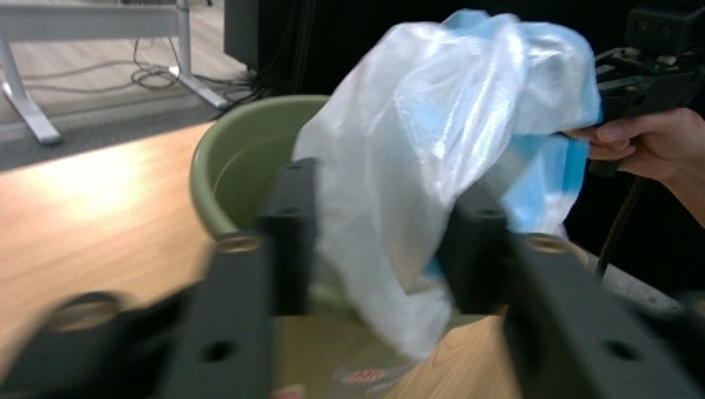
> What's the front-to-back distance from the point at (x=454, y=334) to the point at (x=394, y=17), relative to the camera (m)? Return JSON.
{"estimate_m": 1.04}
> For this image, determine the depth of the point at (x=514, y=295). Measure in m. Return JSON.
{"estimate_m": 0.07}
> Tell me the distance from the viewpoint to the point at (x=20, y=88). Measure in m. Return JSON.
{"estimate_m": 1.48}
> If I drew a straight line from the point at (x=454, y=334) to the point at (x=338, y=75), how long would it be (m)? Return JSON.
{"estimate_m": 1.50}
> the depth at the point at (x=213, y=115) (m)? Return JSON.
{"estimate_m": 1.82}
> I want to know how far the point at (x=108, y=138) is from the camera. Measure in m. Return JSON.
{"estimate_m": 1.49}
